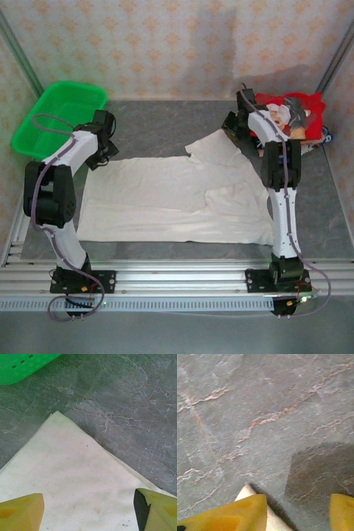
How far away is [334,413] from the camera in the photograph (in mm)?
85

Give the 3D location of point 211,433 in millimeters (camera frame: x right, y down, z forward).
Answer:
(-30, -6, 124)

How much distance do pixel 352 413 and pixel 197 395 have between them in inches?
3.46

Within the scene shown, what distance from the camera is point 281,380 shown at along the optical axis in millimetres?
96

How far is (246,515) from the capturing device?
7.4cm

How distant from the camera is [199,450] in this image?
131 mm

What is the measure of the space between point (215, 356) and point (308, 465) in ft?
0.249

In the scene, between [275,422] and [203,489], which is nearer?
[275,422]

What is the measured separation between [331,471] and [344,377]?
4.1cm

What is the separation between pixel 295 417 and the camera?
0.312 ft

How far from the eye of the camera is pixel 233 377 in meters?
0.109

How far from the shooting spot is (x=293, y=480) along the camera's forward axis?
4.01 inches

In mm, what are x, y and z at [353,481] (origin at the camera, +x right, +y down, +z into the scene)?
(38, 17, 86)

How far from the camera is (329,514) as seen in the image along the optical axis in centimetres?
9.5

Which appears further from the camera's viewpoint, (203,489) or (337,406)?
(203,489)

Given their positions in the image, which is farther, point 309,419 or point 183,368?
point 183,368

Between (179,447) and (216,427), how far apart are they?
34 mm

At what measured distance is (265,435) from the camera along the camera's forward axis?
0.346 ft

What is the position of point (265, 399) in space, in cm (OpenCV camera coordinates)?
(0.0, -2.1, 10.2)

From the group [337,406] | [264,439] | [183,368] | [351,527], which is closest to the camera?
[351,527]

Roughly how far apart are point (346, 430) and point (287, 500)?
0.152 feet

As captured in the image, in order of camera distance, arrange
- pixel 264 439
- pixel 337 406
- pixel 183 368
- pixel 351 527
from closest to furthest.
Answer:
pixel 351 527 < pixel 337 406 < pixel 264 439 < pixel 183 368

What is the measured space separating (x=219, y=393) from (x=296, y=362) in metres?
0.047
